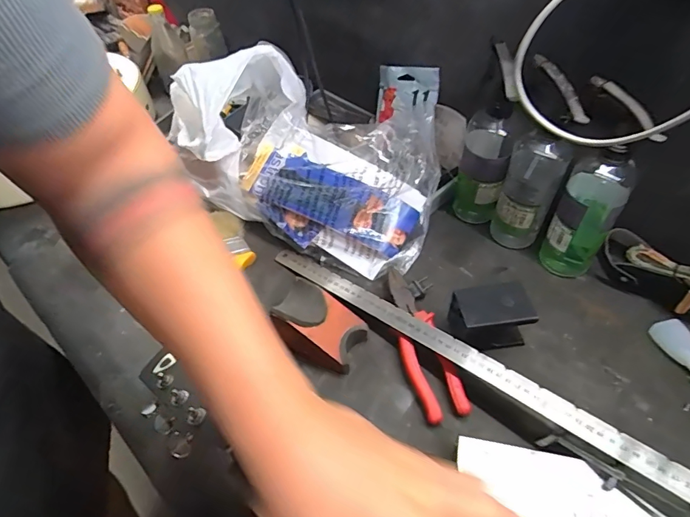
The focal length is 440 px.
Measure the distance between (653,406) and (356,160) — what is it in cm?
47.2

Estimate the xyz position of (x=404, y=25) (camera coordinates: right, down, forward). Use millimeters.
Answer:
(85, -334, 626)

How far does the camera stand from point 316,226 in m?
0.608

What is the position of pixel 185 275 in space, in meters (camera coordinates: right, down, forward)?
(-0.108, 0.012, 0.297)

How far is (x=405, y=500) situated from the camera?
0.841 ft

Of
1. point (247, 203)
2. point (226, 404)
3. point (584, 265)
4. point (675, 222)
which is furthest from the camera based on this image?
point (247, 203)

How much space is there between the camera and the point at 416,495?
0.855ft

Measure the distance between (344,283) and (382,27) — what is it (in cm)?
38.7

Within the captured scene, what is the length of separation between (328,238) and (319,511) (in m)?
0.397

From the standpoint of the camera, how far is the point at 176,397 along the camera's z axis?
1.336 ft

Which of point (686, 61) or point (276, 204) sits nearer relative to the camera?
point (686, 61)

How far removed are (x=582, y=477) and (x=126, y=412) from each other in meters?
0.475

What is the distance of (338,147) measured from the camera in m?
0.655

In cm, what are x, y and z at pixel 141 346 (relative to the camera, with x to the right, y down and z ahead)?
(-25.7, 11.2, 55.2)

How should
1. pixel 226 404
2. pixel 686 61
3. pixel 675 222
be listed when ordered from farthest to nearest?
pixel 675 222, pixel 686 61, pixel 226 404

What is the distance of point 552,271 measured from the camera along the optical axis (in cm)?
59.4

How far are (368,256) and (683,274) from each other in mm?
372

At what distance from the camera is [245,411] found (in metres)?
0.277

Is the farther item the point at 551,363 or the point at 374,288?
the point at 374,288

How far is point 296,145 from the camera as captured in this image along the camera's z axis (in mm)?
654

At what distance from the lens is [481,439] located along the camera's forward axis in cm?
42.7

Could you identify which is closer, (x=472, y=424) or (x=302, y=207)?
(x=472, y=424)

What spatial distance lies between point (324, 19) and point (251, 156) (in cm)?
24.6
